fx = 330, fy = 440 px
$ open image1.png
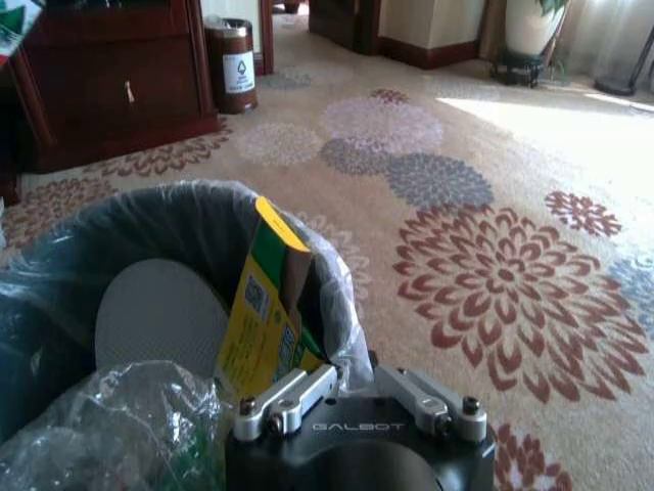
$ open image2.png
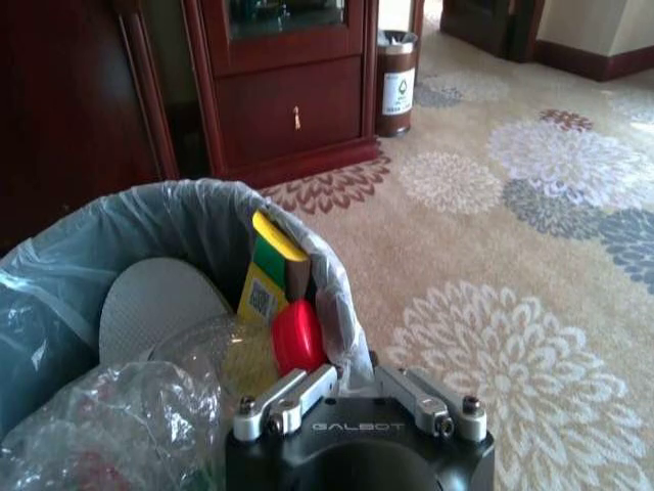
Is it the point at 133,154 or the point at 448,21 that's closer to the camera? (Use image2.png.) The point at 133,154.
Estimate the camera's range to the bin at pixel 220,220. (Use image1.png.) 20.9 centimetres.
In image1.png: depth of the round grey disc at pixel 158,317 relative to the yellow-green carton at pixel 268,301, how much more 3.6 centimetres.
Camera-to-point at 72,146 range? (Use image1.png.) 110.1 centimetres.
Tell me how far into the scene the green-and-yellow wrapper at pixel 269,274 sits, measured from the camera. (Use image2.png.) 20.5 centimetres.
